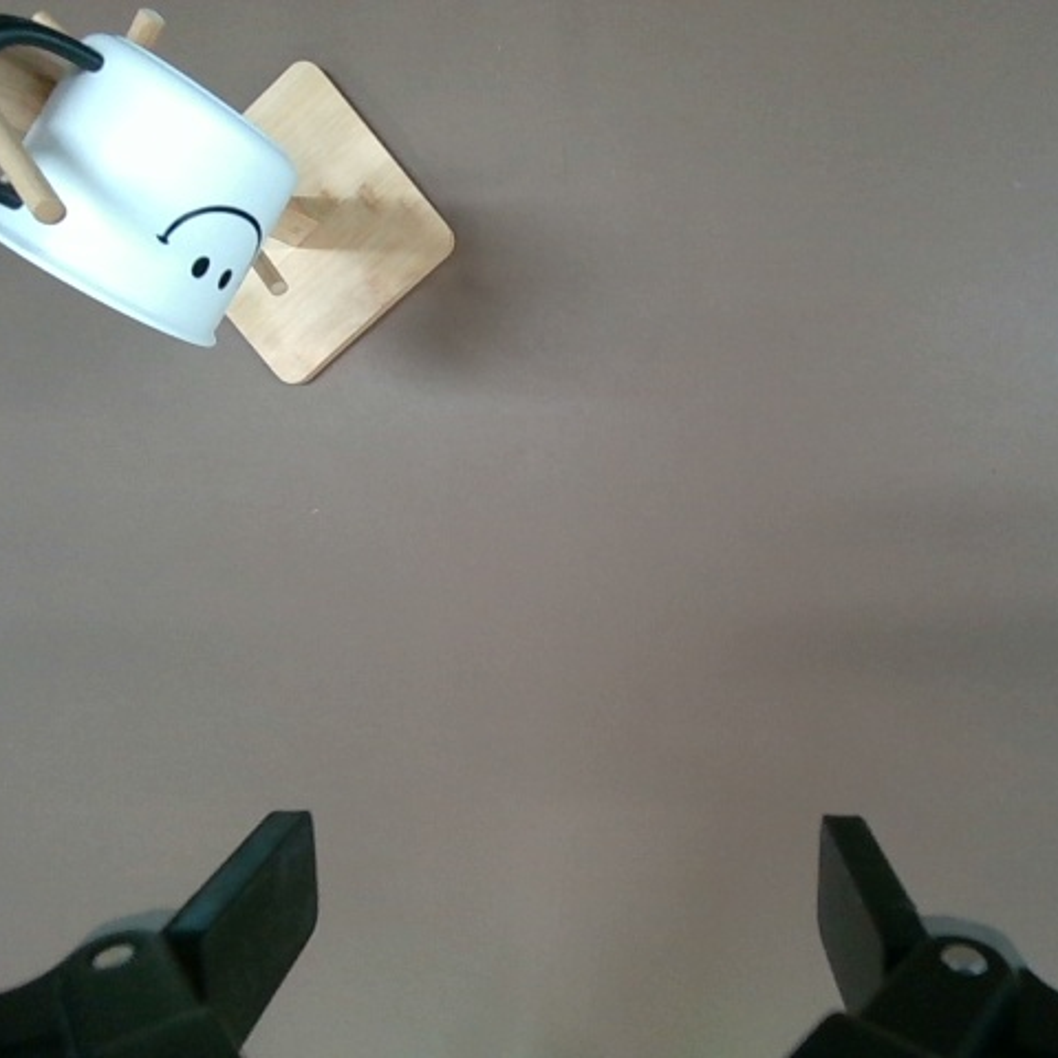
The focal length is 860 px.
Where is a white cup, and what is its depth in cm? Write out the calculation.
Position in the image: (170, 188)
Edges: (42, 265), (153, 54)
Span in the image = sqrt((153 - 42)^2 + (265 - 54)^2) = 238 px
Physical span: about 8.8 cm
Distance from the camera = focal length * physical span / span in the image = 860 * 8.8 / 238 = 31.8 cm
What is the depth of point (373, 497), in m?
0.622
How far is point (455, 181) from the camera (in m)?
0.588
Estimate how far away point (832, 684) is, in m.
0.618
